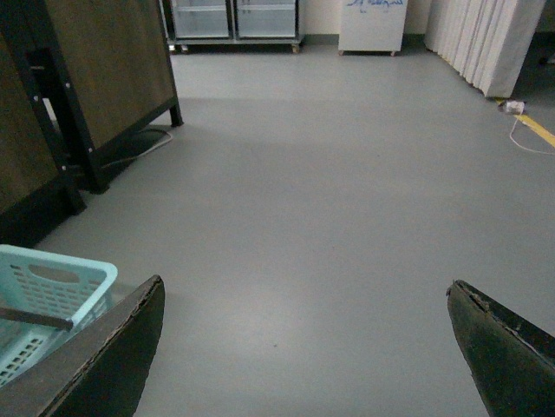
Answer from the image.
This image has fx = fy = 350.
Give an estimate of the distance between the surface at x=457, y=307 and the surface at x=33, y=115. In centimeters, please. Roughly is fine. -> 110 centimeters
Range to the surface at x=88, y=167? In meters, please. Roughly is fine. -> 1.10 meters
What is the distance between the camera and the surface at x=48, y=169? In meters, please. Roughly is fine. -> 0.95 meters
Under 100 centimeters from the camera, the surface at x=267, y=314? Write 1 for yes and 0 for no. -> 1
